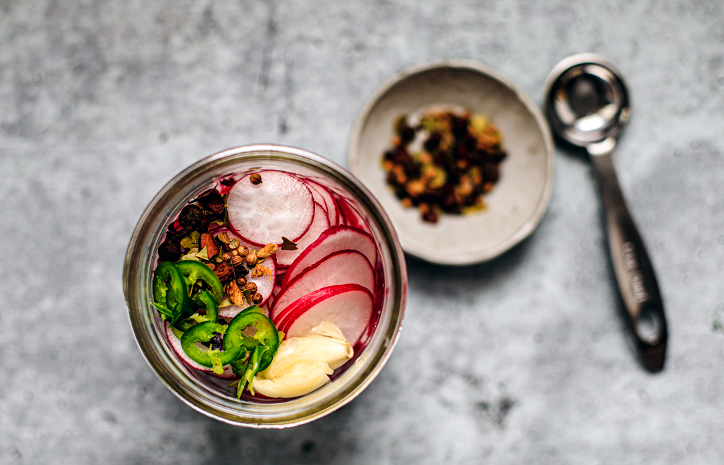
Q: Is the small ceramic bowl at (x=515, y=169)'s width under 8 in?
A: yes
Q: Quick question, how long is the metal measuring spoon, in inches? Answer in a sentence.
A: I make the metal measuring spoon about 5.5 in.
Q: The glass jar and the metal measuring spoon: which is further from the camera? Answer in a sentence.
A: The metal measuring spoon, it's more distant.
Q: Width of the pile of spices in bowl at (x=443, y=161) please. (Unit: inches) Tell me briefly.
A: Maybe 1.9 in.
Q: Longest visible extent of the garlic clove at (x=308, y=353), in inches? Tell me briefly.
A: 1.0 in, roughly.
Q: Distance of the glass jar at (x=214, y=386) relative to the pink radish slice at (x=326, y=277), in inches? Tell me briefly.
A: approx 1.9 in
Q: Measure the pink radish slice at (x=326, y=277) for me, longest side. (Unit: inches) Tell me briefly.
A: 1.2 in end to end.
